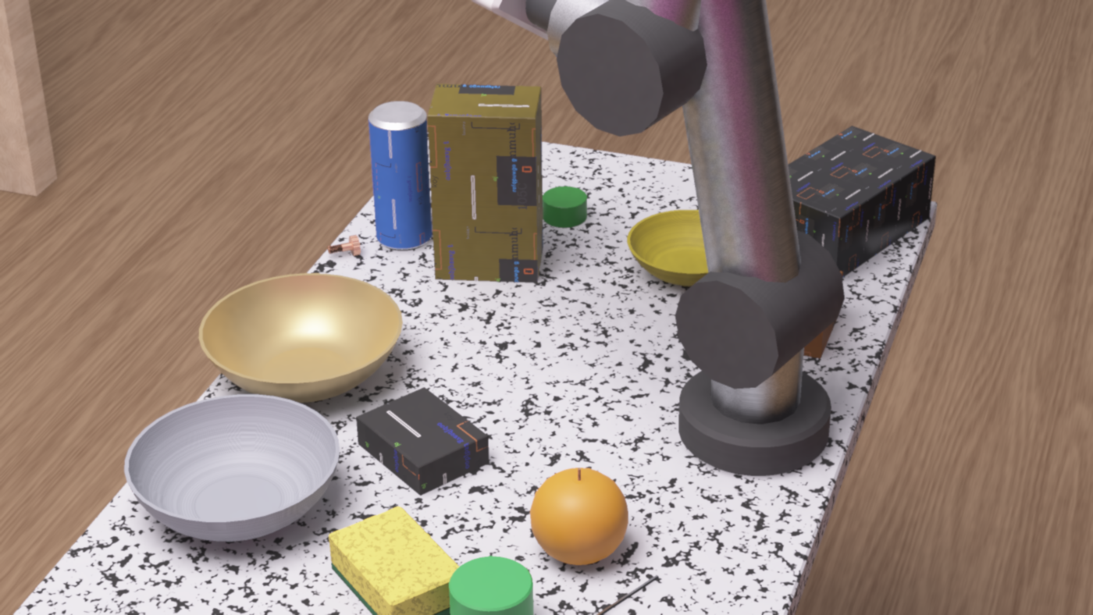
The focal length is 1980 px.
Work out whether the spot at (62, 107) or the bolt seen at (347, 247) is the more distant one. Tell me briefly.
The spot at (62, 107) is further.
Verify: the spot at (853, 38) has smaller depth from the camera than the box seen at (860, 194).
No
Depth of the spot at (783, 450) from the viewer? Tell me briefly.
Looks like 1.54 metres.
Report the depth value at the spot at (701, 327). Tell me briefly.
About 1.52 metres from the camera.
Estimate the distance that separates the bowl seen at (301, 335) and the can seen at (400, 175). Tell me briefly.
They're about 0.19 metres apart.
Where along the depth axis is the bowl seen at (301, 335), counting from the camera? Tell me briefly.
It's 1.72 metres away.
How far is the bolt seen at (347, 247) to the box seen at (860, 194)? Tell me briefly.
Best guess: 0.48 metres.
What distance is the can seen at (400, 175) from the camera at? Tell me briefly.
That's 1.81 metres.
